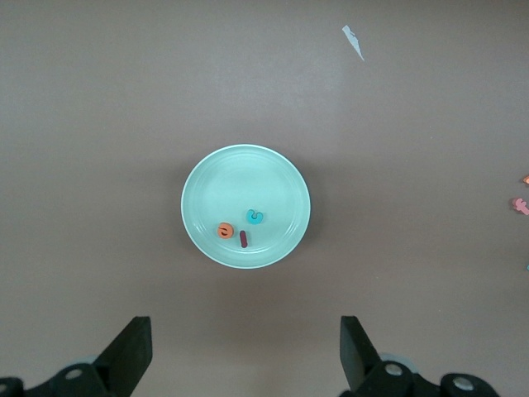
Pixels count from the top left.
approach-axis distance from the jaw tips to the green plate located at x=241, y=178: 13 inches
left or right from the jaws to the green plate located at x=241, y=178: left
